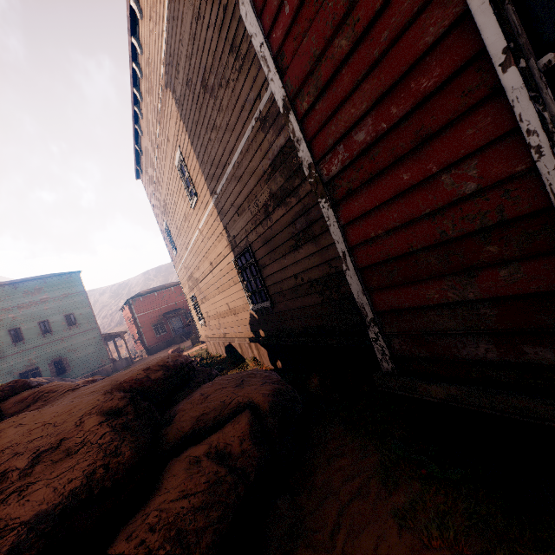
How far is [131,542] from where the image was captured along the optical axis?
2.05 meters

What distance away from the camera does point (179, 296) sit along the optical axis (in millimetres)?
36250

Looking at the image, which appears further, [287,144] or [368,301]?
[287,144]

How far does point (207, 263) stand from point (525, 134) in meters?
9.43

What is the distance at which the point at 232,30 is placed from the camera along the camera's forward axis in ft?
14.9

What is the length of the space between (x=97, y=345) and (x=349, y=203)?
108ft

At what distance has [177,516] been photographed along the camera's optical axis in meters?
2.19

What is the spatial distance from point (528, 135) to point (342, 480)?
3336mm

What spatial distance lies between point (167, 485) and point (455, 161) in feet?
11.2

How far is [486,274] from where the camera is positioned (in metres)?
1.70

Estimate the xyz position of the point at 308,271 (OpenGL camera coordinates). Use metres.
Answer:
(0.54, 0.10, -4.90)

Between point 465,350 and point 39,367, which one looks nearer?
point 465,350

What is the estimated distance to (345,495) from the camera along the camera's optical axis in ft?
9.01

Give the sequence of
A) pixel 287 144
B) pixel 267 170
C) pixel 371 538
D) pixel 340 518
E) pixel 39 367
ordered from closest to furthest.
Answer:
1. pixel 371 538
2. pixel 340 518
3. pixel 287 144
4. pixel 267 170
5. pixel 39 367

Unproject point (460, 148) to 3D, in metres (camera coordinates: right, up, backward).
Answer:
(1.05, 0.74, -1.60)

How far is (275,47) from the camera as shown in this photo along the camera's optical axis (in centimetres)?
258

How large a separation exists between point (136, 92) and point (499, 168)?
12.7 m

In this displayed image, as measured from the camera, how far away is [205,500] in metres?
2.35

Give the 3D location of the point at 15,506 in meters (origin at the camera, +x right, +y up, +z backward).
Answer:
(-2.04, -1.78, -2.15)

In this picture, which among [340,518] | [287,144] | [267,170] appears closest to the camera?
[340,518]

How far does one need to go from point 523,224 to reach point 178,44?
7969 mm

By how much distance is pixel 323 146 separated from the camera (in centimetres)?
246

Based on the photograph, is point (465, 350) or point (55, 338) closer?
point (465, 350)
